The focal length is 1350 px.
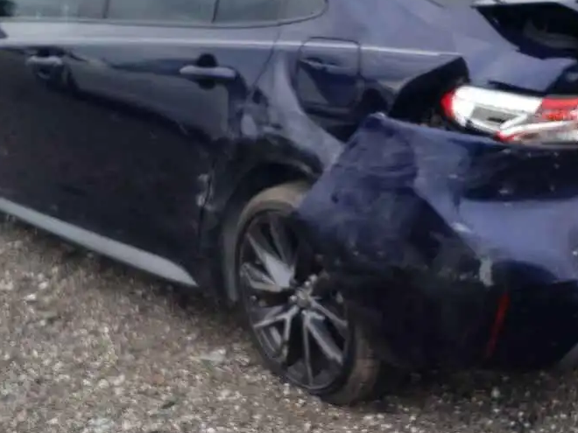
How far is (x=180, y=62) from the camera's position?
4.38m

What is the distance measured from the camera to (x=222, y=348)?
15.3 ft

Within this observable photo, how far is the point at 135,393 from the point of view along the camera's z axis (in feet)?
14.4

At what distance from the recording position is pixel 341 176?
3725 millimetres

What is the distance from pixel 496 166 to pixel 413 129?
0.26 meters

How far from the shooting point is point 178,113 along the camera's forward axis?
4404 millimetres

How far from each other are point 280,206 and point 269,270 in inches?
10.9

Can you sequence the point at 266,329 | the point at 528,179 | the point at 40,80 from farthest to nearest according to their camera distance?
the point at 40,80 → the point at 266,329 → the point at 528,179

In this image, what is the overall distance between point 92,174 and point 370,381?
1.48m

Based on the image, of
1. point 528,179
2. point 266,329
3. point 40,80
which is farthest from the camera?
point 40,80

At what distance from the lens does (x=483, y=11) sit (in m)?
3.60

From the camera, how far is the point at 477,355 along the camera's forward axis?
11.8 ft

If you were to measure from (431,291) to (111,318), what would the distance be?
5.86 feet

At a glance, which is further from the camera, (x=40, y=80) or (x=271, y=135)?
(x=40, y=80)

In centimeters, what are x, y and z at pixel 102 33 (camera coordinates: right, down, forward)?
(-66, -65, 479)

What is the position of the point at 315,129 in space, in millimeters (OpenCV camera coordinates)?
(78, -253, 3887)

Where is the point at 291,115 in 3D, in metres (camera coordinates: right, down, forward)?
(0.01, -0.30, 3.96)

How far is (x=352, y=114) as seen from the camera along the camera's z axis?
3764 mm

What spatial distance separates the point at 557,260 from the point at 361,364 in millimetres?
770

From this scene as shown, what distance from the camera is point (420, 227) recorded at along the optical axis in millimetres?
3536

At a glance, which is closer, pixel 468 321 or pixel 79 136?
pixel 468 321

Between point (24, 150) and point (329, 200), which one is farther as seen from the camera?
point (24, 150)
